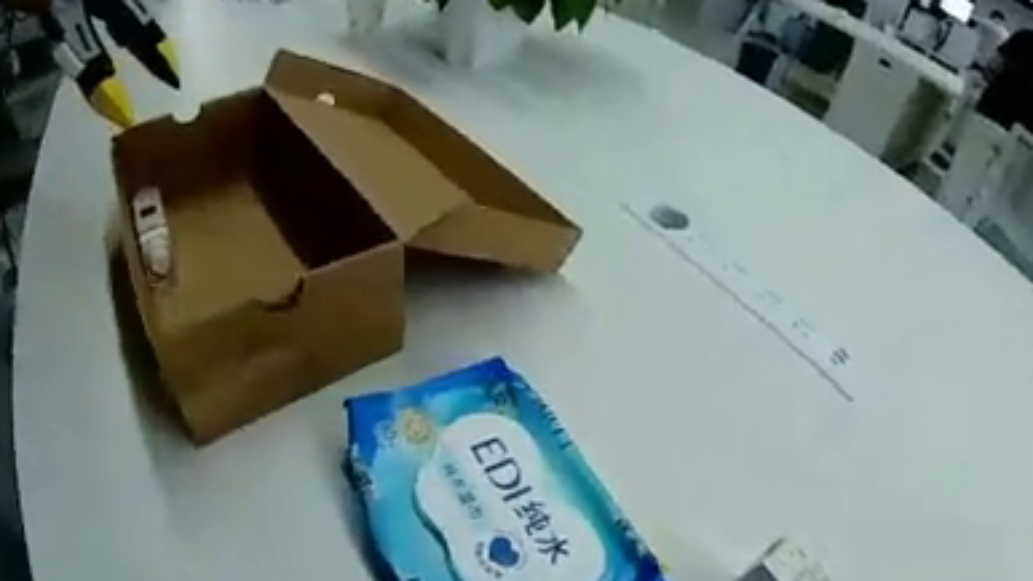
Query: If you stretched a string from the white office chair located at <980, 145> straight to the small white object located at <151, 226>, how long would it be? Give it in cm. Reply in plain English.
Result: Roughly 292.7 cm.
